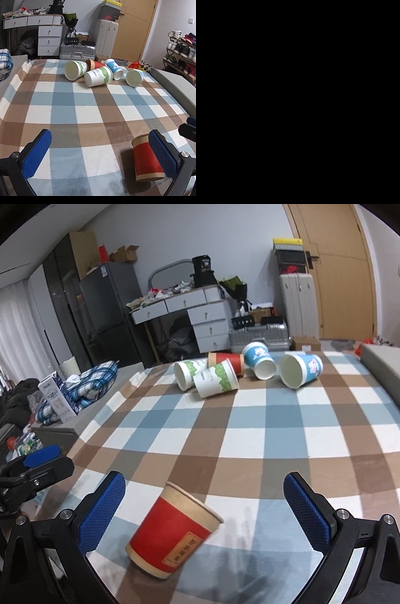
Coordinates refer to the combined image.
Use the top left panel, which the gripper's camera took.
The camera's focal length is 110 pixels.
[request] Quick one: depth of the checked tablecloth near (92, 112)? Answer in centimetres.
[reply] 29.8 cm
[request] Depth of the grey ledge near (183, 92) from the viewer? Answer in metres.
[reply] 0.448 m
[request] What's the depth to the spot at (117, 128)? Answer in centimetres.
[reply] 26.9 cm
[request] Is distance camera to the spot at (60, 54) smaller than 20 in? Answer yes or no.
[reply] no
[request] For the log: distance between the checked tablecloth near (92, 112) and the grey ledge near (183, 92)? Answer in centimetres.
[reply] 46.4 cm
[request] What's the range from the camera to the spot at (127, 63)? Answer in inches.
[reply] 87.6 in
